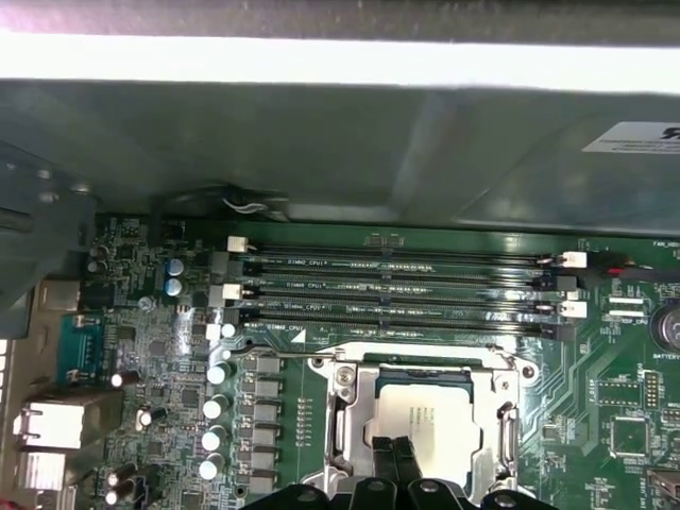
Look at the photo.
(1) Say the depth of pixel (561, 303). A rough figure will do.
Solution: 7 inches
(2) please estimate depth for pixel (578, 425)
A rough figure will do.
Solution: 7 inches
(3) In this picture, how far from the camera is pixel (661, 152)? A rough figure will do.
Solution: 4 inches
